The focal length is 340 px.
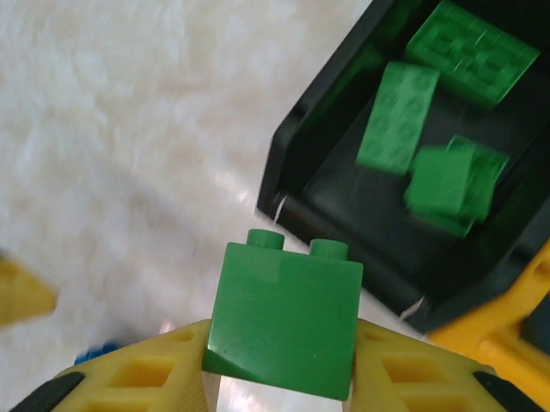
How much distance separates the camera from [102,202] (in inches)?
10.78

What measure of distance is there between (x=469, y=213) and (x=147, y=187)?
0.732 ft

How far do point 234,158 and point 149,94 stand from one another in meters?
0.093

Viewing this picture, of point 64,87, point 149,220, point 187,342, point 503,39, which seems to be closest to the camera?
point 187,342

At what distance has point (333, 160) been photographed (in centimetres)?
23.2

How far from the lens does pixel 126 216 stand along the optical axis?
0.268 m

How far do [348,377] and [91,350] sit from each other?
0.234m

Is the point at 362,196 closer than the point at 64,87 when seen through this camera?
Yes

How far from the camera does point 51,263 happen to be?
280mm

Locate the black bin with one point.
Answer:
[344, 225]

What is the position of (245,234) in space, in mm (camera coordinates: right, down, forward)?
(-21, 18, 244)

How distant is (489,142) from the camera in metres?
0.210

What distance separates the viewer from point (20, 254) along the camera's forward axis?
288mm

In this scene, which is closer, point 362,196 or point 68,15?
point 362,196

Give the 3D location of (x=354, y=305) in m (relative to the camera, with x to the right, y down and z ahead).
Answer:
(0.018, 0.022, 0.077)

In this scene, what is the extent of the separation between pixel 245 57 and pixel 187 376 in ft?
0.799

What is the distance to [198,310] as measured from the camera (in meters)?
0.247

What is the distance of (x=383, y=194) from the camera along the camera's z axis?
222mm
